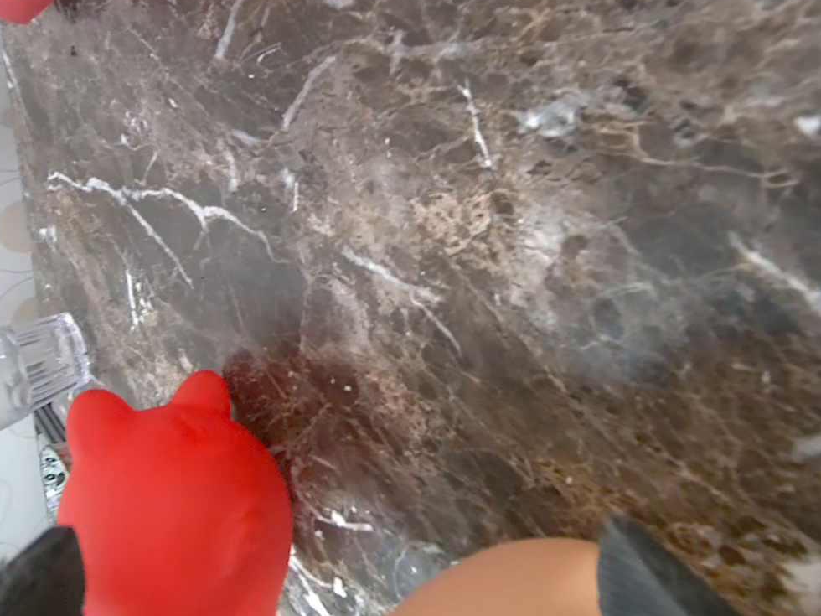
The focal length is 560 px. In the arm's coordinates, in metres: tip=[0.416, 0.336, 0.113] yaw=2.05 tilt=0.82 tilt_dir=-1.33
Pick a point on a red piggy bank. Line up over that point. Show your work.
Red piggy bank: pixel (177, 503)
Where the gripper would land: (591, 352)
Gap right in the picture ≈ -0.135 m
Gap up in the picture ≈ -0.095 m
Picture right, in the arm's axes = (cos(yaw), sin(yaw)) = (cos(2.05), sin(2.05)) = (-0.461, 0.887)
Picture up, in the arm's axes = (-sin(yaw), cos(yaw)) = (-0.887, -0.461)
Move = gap right · picture right + gap up · picture up = -0.135 · (-0.461, 0.887) + (-0.095) · (-0.887, -0.461) = (0.147, -0.076) m
New position = tip + move = (0.416, 0.336) + (0.147, -0.076) = (0.563, 0.260) m
Length of the move = √(0.147² + (-0.076)²) = 0.165 m
Lined up to begin with (within 0.02 m)? 0.165 ≥ 0.02, so no
